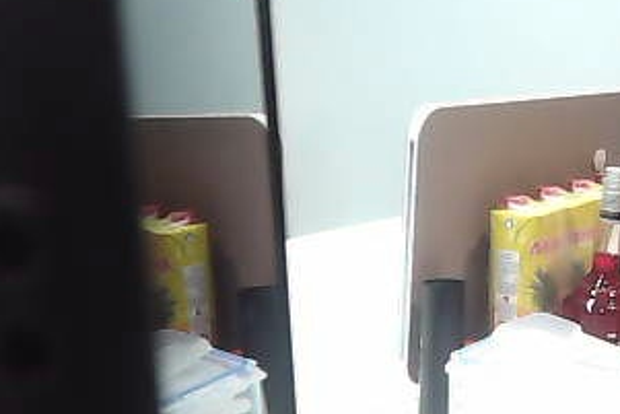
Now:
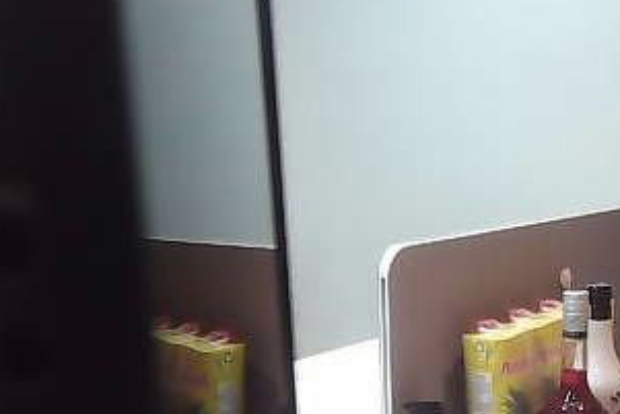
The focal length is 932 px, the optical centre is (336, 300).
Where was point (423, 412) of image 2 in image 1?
[443, 290]
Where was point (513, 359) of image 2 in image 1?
[544, 239]
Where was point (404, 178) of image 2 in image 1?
[419, 54]
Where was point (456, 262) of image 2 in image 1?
[489, 130]
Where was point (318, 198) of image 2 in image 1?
[326, 72]
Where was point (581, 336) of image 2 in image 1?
out of view
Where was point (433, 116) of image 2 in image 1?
out of view
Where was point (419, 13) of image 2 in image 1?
out of view
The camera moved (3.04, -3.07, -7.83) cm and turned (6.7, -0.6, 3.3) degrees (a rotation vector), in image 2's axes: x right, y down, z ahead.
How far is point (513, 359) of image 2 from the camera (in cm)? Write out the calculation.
Same point in image 1: (544, 239)
Lens distortion: small
Corrected for the turn = (544, 239) rotated by (-6.7, 0.6, -3.3) degrees = (553, 336)
Disparity in x = 553 - 513 = 40 px
Pixels from centre = 553 - 336 = 217 px
Depth = (focal length * move right - pixels from centre * move ahead) / disparity = (932 * 3.04 - 217 * (-7.83)) / 40 = (2833.28 - (-1699.11)) / 40 = 4532.39 / 40 = 113.3 cm
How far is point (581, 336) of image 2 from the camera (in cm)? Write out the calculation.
Same point in image 1: out of view, so can't triangulate
Depth by eye ~ 111.3 cm
